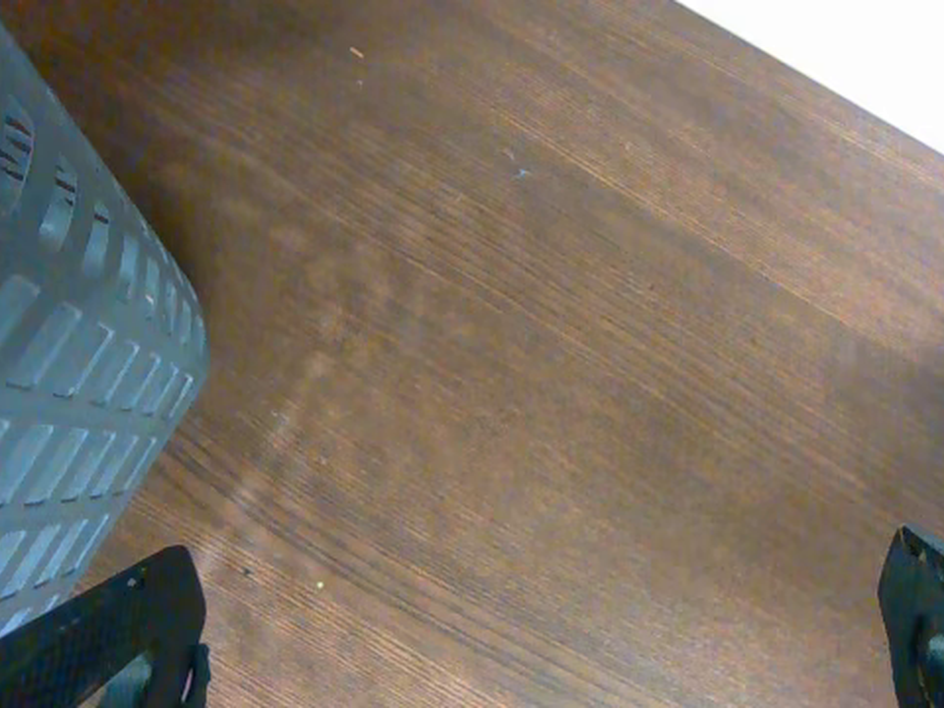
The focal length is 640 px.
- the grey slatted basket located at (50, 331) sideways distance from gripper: left 0.14 metres
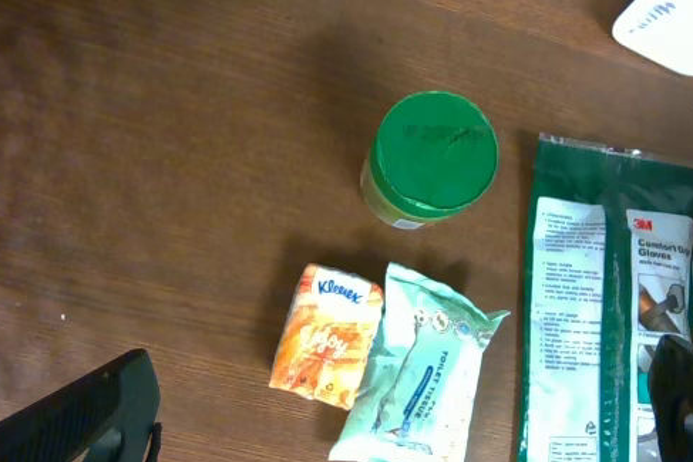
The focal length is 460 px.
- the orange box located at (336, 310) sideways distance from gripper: left 0.03 metres
